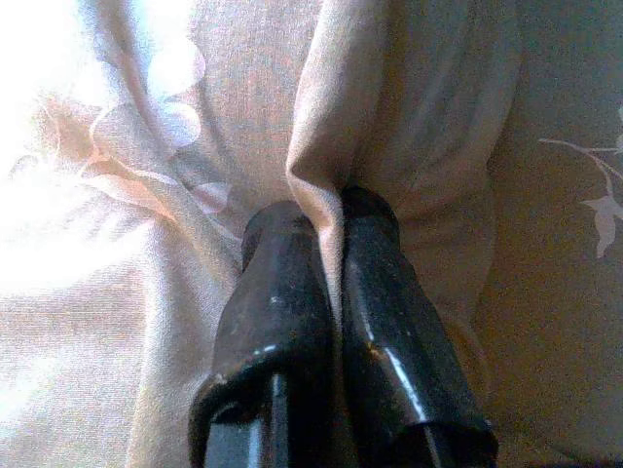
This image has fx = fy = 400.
From the viewpoint of this photo, the surface at (89, 128) is 0.089 m away.
From the lens, the surface at (468, 45) is about 0.098 m away.
Judging by eye, the surface at (263, 49) is 0.084 m from the camera.
The surface at (471, 51) appears at a camera distance of 0.100 m.
The depth of the surface at (206, 35) is 0.088 m.
